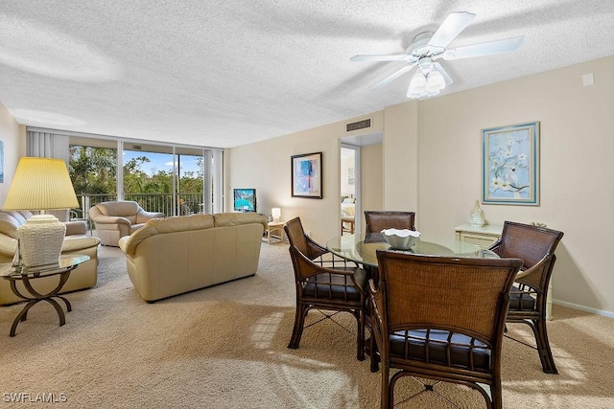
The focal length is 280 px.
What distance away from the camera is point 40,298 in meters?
2.33

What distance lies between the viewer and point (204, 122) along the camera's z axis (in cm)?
492

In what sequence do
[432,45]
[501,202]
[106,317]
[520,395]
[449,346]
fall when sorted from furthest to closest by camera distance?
1. [501,202]
2. [106,317]
3. [432,45]
4. [520,395]
5. [449,346]

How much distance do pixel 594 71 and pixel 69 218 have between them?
325 inches

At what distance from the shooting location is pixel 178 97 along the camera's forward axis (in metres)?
3.59

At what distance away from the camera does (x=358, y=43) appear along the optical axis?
2.26m

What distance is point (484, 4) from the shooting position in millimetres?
1804

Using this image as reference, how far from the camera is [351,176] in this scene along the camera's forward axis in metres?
7.95

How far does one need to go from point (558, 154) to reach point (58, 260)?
4760mm

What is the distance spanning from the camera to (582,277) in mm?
2672

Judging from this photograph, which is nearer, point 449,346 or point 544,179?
point 449,346

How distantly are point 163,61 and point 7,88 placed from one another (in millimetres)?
2282

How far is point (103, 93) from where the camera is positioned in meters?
3.44

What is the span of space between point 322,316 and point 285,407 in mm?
1086

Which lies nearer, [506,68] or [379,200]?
[506,68]

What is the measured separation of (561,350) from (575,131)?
2.02 metres

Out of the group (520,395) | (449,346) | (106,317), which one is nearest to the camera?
(449,346)

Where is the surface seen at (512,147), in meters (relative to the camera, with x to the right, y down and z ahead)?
(2.25, -0.62, 3.04)

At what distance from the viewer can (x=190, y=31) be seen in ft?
6.86

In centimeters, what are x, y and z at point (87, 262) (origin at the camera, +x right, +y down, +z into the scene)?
(-247, 66, 312)

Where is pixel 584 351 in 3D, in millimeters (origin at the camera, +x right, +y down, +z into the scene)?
(1977, 1045, 1976)

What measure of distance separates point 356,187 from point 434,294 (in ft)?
17.7

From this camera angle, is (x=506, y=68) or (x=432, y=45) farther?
(x=506, y=68)
